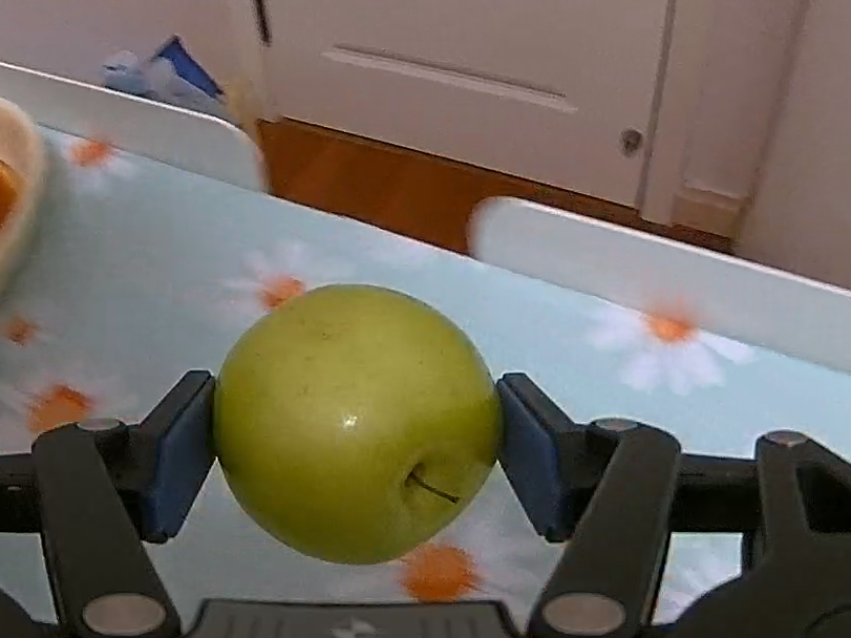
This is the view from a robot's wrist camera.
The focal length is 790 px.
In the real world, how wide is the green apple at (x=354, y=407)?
I'd say 4.7 centimetres.

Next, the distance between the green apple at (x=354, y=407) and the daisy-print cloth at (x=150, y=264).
Straight line: 23.8 centimetres.

